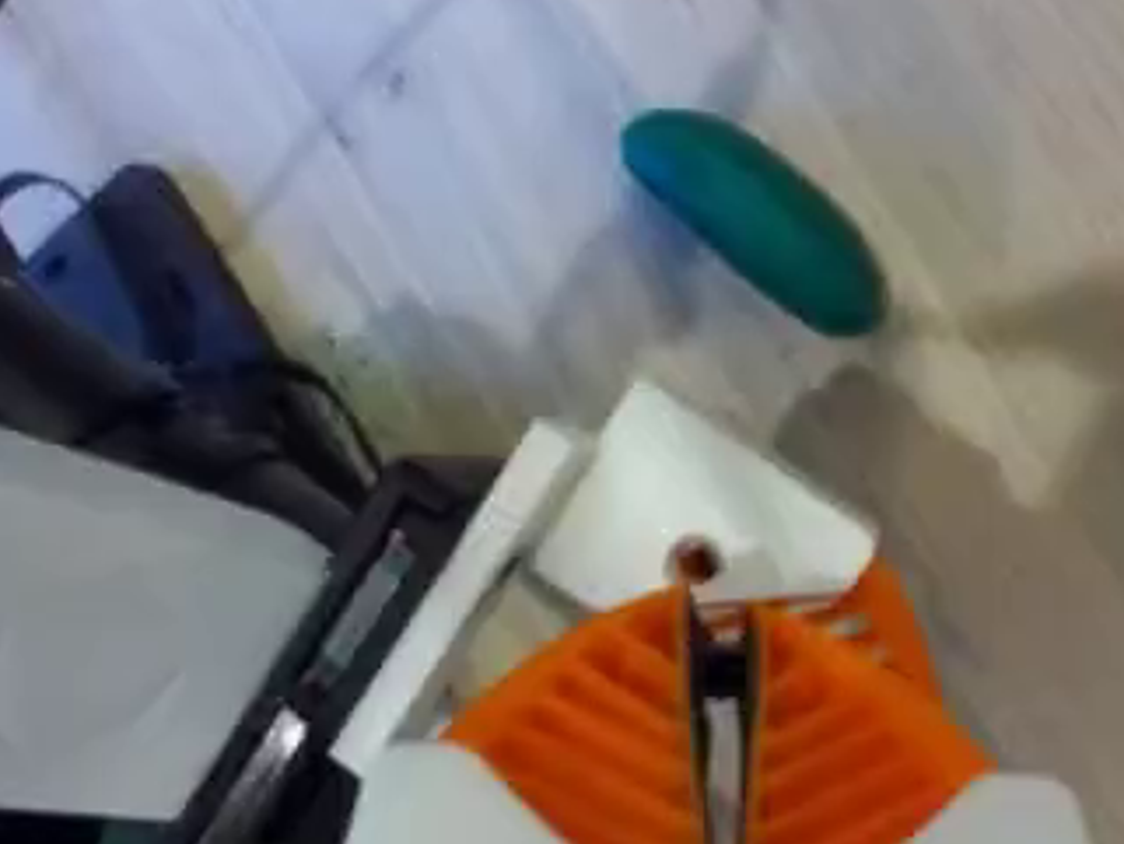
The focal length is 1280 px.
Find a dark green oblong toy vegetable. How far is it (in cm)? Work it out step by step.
Location: (754, 211)
Endpoints: (643, 113), (881, 320)
Span in the image = sqrt((881 - 643)^2 + (320 - 113)^2) = 315 px
Actual span ≈ 9.1 cm
Distance from the camera = focal length * actual span / span in the image = 1280 * 9.1 / 315 = 37.0 cm
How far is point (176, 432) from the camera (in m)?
0.249
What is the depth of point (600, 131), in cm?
39.7
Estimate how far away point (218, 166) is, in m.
0.437
